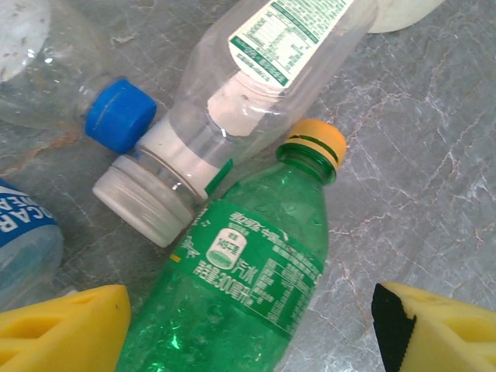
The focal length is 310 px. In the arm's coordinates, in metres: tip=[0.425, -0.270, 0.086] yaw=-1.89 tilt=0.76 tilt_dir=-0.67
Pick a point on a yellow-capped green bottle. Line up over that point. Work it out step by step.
Yellow-capped green bottle: at (248, 287)
Where the gripper would land: (240, 297)
Gap right in the image: about 0.003 m
Gap up in the image: about 0.003 m
Image right, in the arm's axes = (cos(yaw), sin(yaw)) = (cos(-1.89), sin(-1.89)) = (-0.314, -0.949)
Image up, in the arm's axes = (-sin(yaw), cos(yaw)) = (0.949, -0.314)
Move = gap right * image right + gap up * image up = 0.003 * (-0.314, -0.949) + 0.003 * (0.949, -0.314) = (0.002, -0.004) m
New position = tip + move = (0.425, -0.270) + (0.002, -0.004) = (0.427, -0.274) m
Length of the move = sqrt(0.002^2 + (-0.004)^2) = 0.004 m
Lined up before the move (within 0.02 m)? 0.004 < 0.02, so yes
